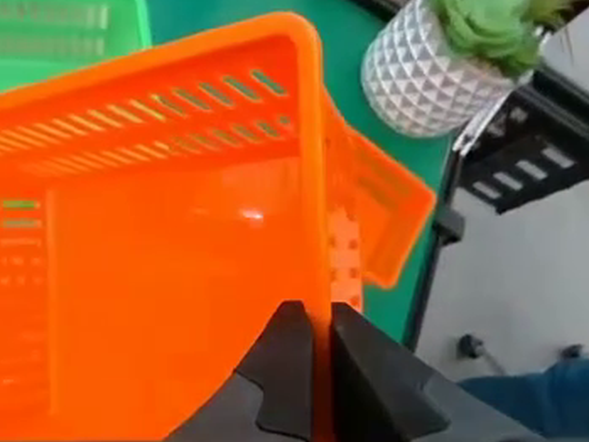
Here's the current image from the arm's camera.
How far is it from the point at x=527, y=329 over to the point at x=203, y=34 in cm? about 165.9 cm
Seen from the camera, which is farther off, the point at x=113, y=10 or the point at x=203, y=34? the point at x=113, y=10
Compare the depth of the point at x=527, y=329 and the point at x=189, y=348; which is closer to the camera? the point at x=189, y=348
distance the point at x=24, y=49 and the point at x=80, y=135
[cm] about 18.4 cm
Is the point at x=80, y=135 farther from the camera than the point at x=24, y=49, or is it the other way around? the point at x=24, y=49
